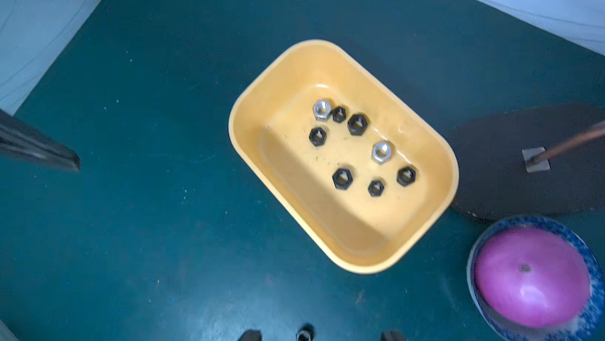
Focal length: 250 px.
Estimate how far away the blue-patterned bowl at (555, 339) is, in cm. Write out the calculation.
Actual size ~ 11.4 cm
Edges: (492, 328), (581, 239)
Apparent size = sqrt((581 - 492)**2 + (328 - 239)**2) = 126 px
Distance from the camera = focal length * actual size / apparent size = 250 * 11.4 / 126 = 22.6 cm
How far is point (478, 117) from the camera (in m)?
0.33
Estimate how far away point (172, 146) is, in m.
0.37
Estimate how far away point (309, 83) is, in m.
0.34
